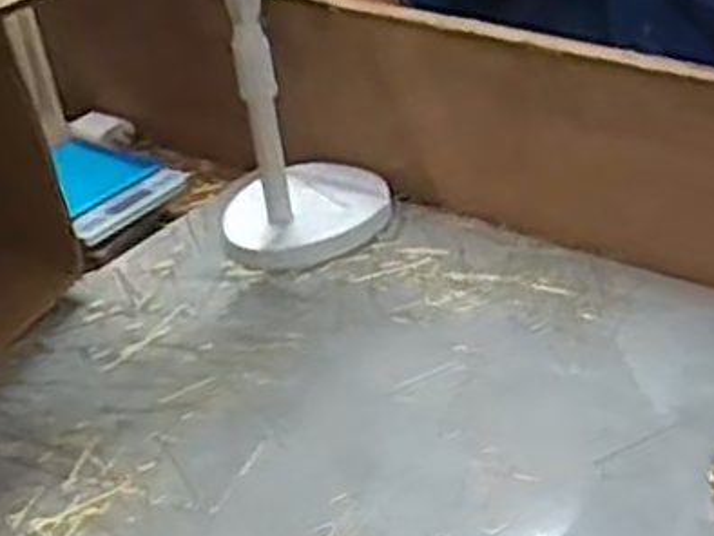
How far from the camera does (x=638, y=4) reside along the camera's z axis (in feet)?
4.131

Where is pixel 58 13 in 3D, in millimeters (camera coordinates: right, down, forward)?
(-256, -221, 1076)

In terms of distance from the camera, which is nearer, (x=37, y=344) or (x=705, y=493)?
(x=705, y=493)

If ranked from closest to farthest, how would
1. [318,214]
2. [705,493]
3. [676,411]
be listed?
[705,493] → [676,411] → [318,214]

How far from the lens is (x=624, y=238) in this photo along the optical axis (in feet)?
2.595

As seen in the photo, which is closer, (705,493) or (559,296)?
(705,493)

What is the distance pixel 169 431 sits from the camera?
701 millimetres

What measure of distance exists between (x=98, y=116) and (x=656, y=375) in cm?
61.6

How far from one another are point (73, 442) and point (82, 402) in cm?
4.0

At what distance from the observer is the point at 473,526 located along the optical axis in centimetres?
60.6

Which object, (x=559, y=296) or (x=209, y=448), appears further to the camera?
(x=559, y=296)

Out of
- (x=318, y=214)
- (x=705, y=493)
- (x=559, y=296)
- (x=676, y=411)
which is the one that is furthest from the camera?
(x=318, y=214)

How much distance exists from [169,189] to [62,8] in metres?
0.245

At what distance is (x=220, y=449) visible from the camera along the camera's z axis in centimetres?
68.1

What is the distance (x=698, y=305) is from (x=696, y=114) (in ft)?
0.408

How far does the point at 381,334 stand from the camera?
0.753 metres

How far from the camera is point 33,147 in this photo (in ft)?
2.642

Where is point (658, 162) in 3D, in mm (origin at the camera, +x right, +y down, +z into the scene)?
(192, -68, 735)

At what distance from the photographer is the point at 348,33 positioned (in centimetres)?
86.1

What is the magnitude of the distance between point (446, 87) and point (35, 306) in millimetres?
323

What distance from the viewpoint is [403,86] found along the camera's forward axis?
0.852 m

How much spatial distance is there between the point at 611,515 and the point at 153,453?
26.5 cm

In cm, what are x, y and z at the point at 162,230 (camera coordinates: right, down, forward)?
(-14.4, -2.7, 90.7)
